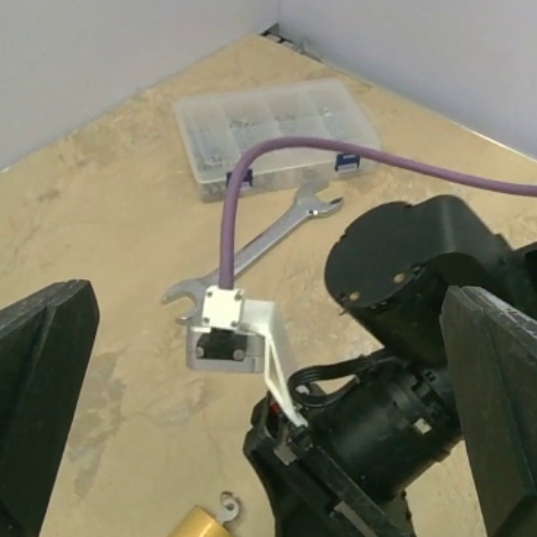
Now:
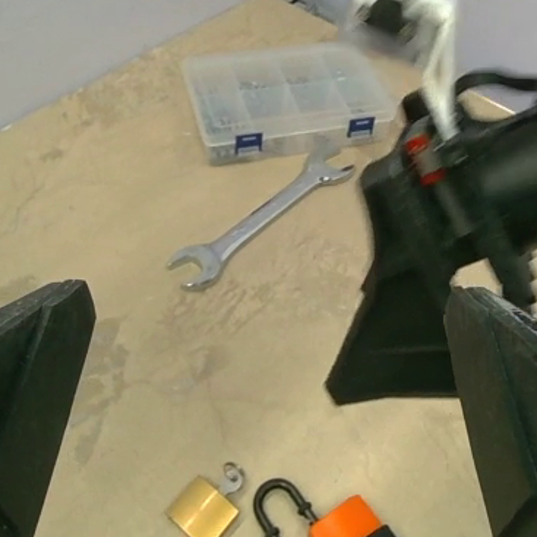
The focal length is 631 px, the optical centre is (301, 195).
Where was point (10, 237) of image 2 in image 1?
[9, 277]
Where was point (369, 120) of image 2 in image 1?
[356, 154]
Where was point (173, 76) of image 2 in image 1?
[165, 116]
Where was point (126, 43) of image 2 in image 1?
[120, 85]
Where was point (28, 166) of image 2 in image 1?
[26, 206]
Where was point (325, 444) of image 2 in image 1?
hidden
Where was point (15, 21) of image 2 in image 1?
[12, 68]
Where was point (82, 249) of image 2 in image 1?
hidden
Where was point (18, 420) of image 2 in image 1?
on the gripper
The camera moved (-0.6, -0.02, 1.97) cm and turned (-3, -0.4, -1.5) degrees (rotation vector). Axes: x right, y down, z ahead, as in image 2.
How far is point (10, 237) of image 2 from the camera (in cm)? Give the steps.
Match in image 1: (9, 277)
Lens distortion: small
With the camera's turn undone = (9, 277) rotated by (3, 0.4, 1.5) degrees = (14, 236)
Parallax in x = 14 − 10 = 4 px, too small to triangulate
Depth by eye ≈ 55.3 cm
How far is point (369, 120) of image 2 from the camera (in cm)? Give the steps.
Match in image 1: (356, 154)
Lens distortion: small
With the camera's turn undone = (356, 154) rotated by (3, 0.4, 1.5) degrees = (362, 122)
Parallax in x = 362 − 369 = -7 px, too small to triangulate
Depth by eye ≈ 64.4 cm
